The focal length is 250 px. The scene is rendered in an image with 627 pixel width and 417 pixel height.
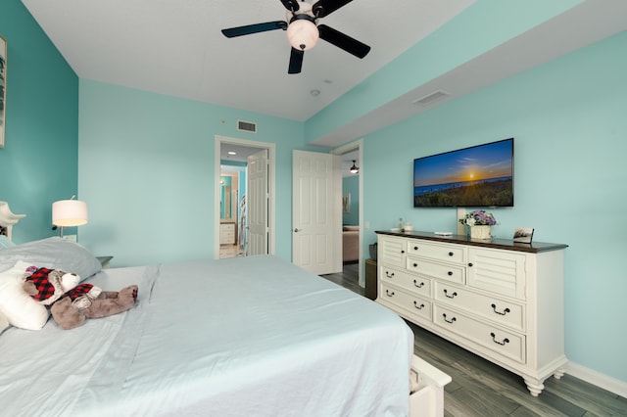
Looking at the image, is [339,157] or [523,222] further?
[339,157]

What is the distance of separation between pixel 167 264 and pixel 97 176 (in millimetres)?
1925

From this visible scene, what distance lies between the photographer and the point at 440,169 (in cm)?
279

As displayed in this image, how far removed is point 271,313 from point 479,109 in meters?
2.67

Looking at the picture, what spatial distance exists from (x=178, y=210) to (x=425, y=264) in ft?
10.9

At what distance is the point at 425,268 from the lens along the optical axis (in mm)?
2482

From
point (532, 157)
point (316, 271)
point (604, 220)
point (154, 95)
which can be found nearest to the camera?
point (604, 220)

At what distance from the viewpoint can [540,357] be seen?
1.72m

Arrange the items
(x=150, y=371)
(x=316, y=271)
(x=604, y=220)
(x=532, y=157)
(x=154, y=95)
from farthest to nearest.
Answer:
(x=316, y=271)
(x=154, y=95)
(x=532, y=157)
(x=604, y=220)
(x=150, y=371)

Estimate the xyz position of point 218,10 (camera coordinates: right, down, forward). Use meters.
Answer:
(-0.77, -1.62, 2.06)

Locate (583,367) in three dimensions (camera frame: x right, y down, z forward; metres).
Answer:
(1.96, 1.16, 1.83)

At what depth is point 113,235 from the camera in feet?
10.7

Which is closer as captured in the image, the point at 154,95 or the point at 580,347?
the point at 580,347

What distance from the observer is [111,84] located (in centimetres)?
328

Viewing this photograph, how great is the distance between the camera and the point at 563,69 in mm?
1937

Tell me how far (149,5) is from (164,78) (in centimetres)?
124

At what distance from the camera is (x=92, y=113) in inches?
126

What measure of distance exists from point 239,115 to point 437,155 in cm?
300

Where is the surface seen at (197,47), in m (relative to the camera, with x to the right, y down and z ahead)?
(-1.17, -1.62, 2.53)

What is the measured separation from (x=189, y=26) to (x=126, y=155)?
6.57ft

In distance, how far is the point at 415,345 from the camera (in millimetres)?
2322

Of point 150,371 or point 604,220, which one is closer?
point 150,371

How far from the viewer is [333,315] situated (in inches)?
48.2
